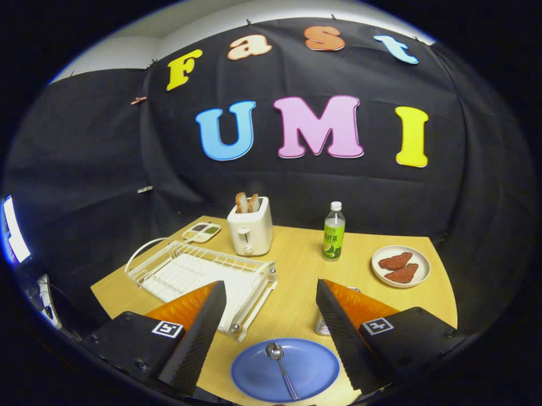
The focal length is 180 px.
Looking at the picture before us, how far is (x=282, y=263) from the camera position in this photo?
55.4 cm

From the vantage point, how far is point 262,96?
0.669 metres

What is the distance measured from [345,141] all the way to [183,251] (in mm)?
794

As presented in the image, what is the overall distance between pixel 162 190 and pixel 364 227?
1.138 meters

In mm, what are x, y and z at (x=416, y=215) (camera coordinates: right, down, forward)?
(671, 55, 655)

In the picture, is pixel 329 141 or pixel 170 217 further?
pixel 170 217

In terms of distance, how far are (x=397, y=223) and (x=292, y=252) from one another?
1.701ft

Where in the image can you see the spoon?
(281, 362)

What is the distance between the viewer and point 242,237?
0.565m

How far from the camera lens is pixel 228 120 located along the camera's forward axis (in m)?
0.752

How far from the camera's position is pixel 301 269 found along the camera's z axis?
0.516 meters

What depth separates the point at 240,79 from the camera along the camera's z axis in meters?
0.660

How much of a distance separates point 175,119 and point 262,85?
1.711 feet

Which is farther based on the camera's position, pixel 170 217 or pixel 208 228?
pixel 170 217

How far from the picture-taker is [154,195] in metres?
1.018

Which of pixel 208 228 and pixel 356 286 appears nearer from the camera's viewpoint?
pixel 356 286

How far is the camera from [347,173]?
0.696m

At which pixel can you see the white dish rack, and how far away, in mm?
(200, 273), 506 mm

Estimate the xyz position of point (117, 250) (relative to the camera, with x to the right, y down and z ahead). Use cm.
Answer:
(-85.2, 28.8, 72.1)
